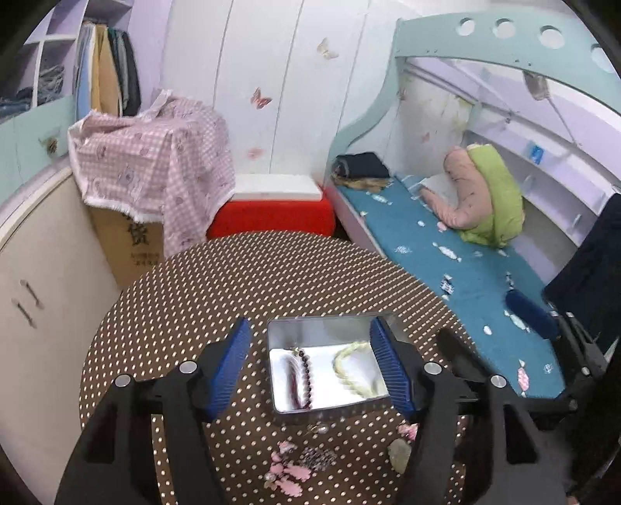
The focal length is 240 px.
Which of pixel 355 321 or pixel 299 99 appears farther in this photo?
pixel 299 99

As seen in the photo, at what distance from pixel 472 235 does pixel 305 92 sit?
4.345 feet

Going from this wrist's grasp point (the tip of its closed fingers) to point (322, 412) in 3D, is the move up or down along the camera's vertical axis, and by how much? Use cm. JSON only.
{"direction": "down", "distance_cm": 9.4}

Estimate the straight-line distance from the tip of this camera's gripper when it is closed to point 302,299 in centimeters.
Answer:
21.3

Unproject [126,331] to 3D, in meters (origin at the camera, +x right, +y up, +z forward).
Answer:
(-0.248, -0.095, 0.240)

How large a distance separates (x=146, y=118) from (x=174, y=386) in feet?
4.47

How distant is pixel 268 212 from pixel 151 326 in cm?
109.1

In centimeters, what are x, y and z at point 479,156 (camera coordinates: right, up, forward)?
(102.7, 63.8, 110.9)

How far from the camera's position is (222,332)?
10.95 inches

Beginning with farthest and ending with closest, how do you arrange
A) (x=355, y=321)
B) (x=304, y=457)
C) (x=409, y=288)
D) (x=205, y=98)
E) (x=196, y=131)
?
(x=205, y=98)
(x=196, y=131)
(x=409, y=288)
(x=355, y=321)
(x=304, y=457)

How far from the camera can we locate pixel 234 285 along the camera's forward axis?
340mm

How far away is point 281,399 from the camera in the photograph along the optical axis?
0.23 m

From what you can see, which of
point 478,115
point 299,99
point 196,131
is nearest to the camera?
point 196,131

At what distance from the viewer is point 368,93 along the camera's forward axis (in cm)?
125.8

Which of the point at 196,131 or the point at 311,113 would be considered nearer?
the point at 196,131

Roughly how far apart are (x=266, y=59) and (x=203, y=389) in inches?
60.72

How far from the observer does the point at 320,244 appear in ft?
1.48

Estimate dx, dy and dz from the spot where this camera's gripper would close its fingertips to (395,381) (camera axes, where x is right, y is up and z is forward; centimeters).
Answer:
(3.2, -1.1, -5.2)

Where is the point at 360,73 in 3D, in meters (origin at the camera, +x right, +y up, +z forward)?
(0.307, 1.184, 1.159)

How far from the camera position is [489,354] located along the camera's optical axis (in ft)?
2.02

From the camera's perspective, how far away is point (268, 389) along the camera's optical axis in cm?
23.4

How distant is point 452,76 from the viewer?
1.15 m

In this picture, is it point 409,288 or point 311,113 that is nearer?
point 409,288

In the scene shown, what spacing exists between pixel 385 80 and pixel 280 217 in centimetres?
115.2

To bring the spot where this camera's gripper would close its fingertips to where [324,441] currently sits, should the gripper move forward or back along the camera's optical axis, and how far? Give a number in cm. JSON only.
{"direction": "forward", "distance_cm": 6.6}

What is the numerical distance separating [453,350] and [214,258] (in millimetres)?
361

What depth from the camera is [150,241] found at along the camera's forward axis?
0.81m
